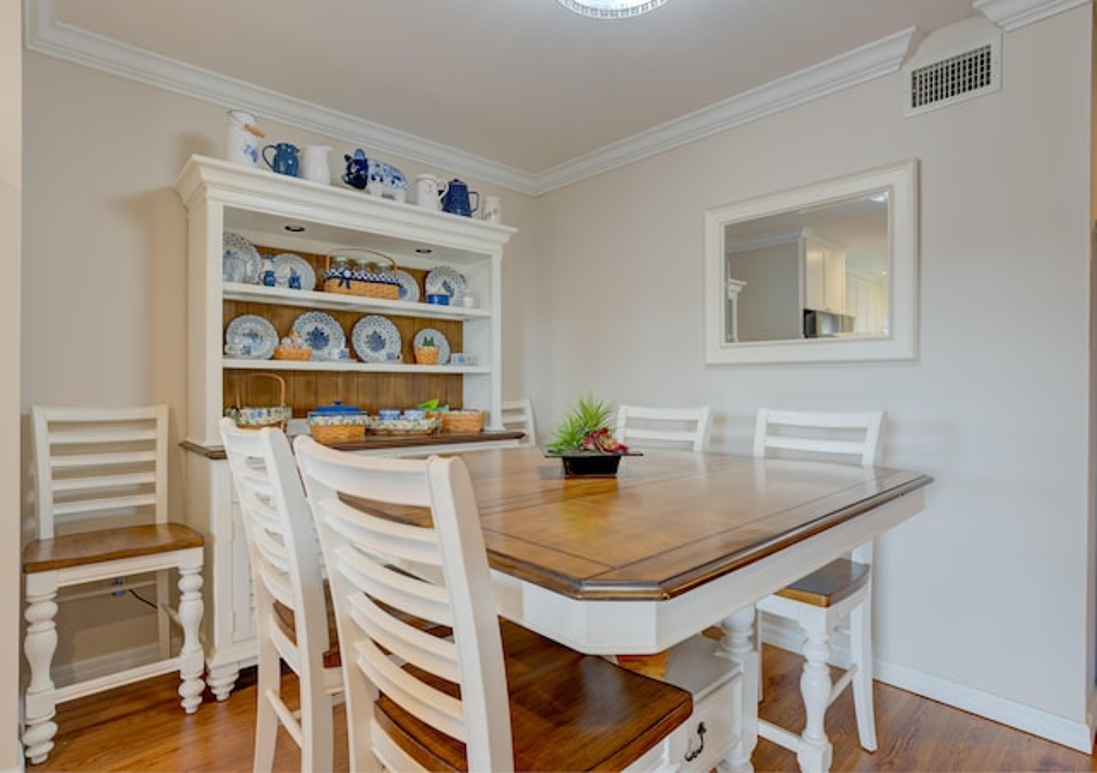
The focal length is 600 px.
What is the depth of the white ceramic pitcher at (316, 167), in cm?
248.6
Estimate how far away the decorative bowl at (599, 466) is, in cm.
166.7
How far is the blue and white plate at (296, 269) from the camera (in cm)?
274.6
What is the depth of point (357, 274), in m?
2.782
